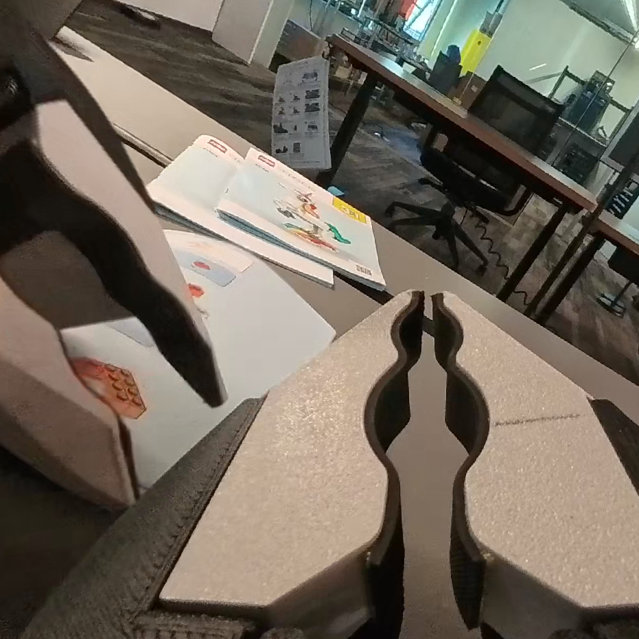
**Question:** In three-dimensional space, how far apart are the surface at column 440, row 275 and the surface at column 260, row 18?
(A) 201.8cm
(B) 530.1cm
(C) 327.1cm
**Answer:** (B) 530.1cm

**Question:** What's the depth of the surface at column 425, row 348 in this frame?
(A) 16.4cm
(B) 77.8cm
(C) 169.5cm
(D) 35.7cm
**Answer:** (D) 35.7cm

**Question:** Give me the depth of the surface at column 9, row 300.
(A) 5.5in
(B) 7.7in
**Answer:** (A) 5.5in

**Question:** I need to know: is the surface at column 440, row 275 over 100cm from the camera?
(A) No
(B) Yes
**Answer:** (A) No

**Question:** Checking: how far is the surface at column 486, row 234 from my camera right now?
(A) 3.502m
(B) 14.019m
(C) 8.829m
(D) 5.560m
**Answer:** (A) 3.502m

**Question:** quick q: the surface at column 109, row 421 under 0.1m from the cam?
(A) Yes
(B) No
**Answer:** (B) No

